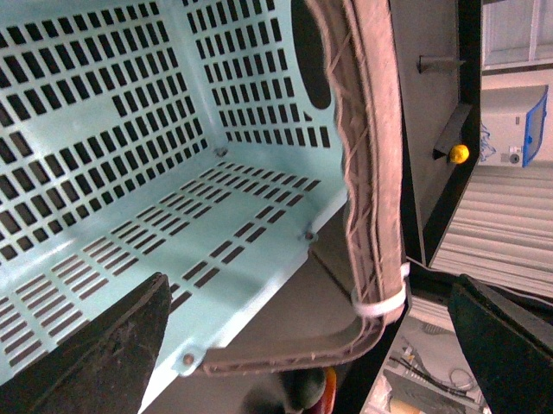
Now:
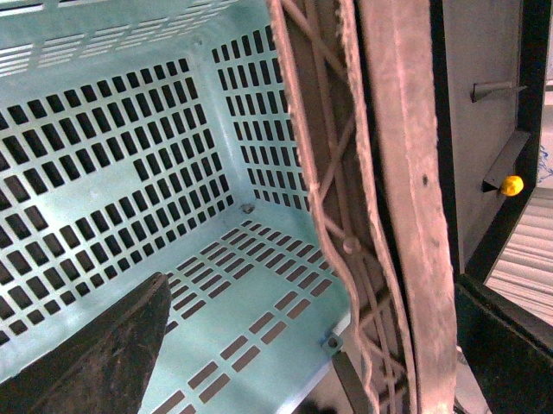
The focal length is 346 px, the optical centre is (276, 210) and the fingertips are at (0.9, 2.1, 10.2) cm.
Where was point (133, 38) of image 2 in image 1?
out of view
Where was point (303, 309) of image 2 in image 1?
[280, 216]
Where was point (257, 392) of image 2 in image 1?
[244, 275]
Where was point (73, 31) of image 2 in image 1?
out of view
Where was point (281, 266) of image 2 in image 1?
[257, 189]
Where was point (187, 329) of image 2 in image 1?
[174, 242]
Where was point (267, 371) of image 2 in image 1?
[252, 261]
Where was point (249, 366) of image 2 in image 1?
[236, 259]
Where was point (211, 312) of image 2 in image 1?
[196, 228]
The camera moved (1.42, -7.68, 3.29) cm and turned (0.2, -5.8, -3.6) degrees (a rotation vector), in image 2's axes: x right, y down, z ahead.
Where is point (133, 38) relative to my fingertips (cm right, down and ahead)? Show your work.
Same point in image 1: out of view, so can't triangulate
Depth by eye ≈ 26.8 cm
Right of the camera ≈ -11.2 cm
Down from the camera ≈ -13.5 cm
From the fingertips = (right, down, depth) - fingertips = (-11.2, -13.5, 26.8) - (0.9, 2.1, 10.2) = (-12.1, -15.6, 16.6) cm
Between the fingers? no
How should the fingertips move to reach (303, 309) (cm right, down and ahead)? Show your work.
Same point in image 1: (280, 216)
Lens distortion: small
Corrected for the turn = (280, 216) rotated by (-0.2, 5.8, 3.6) degrees = (315, 219)
Shift in y = 219 - 309 = -90 px
Pixels from centre = 219 - 210 = 9 px
Depth = (focal length · move down - pixels from centre · move ahead) / shift = (346 · (-7.68) - 9 · 3.29) / (-90) = (-2657.28 - 29.61) / (-90) = -2686.89 / (-90) = 29.9 cm
Right of the camera = (x - centre x) · depth / focal length = (303 - 276) · 29.9 / 346 = 2.3 cm
Down from the camera = (y - centre y) · depth / focal length = (309 - 210) · 29.9 / 346 = 8.6 cm
From the fingertips = (right, down, depth) - fingertips = (2.3, 8.6, 29.9) - (0.9, 2.1, 10.2) = (1.4, 6.5, 19.7) cm
Between the fingers? no
